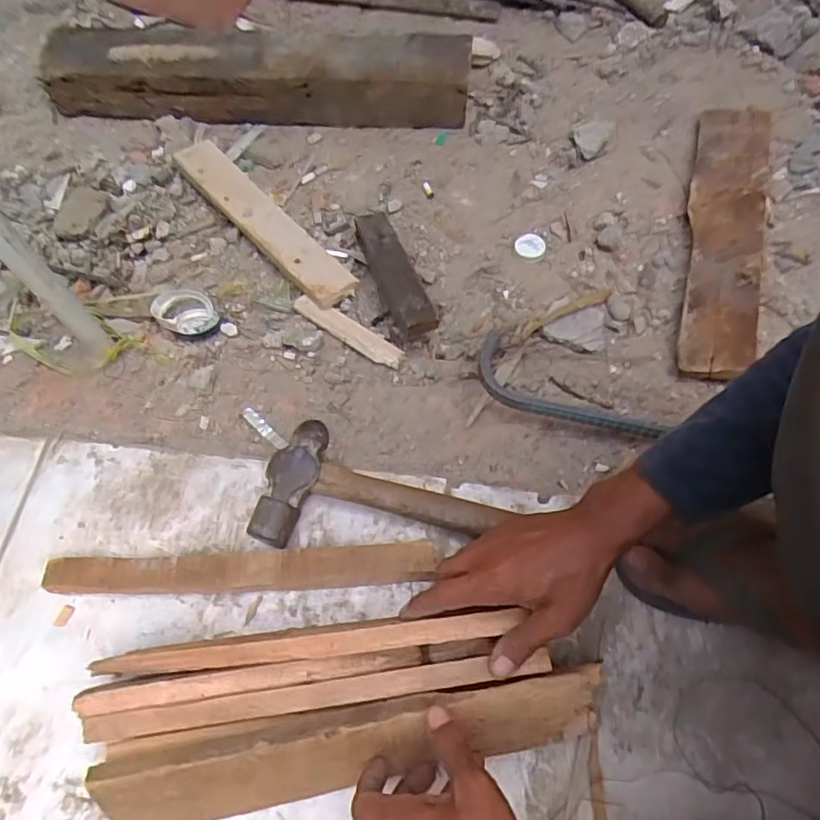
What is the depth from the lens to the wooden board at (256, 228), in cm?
77.9
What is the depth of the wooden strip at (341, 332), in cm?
69.3
